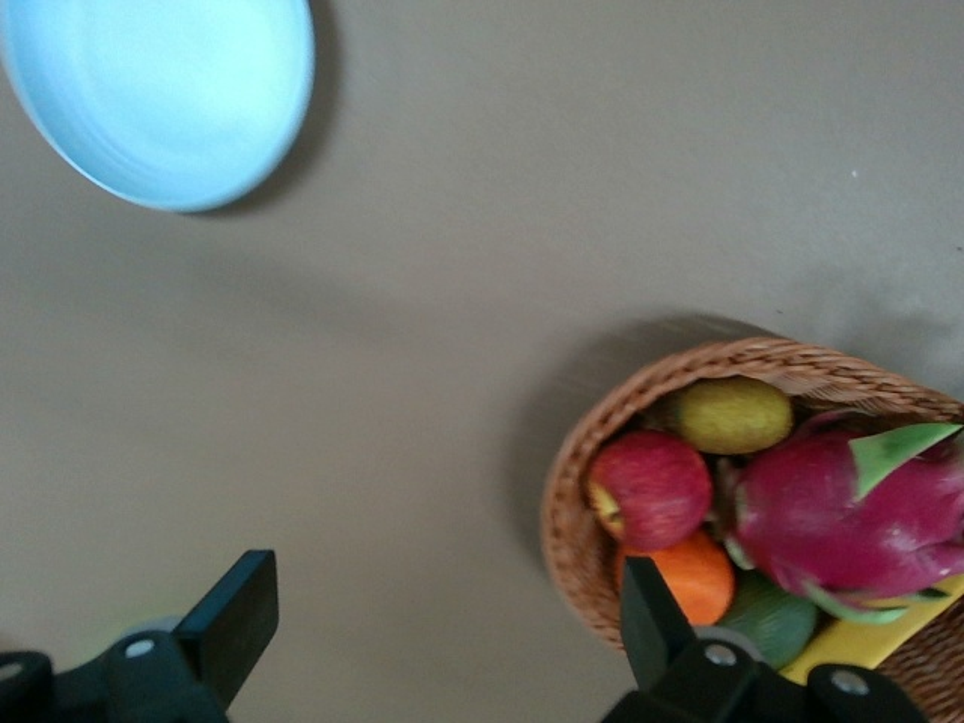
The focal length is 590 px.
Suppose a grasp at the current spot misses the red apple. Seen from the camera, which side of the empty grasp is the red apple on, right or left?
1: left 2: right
2
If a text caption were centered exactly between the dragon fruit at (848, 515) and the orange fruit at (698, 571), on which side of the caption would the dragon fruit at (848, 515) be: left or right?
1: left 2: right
2
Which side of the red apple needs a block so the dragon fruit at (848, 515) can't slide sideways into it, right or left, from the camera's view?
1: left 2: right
2
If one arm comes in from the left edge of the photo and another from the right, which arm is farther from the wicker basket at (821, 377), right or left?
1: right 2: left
2
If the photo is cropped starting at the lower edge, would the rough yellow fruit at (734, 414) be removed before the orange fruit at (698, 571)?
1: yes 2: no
2
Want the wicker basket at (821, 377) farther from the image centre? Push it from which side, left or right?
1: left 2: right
1
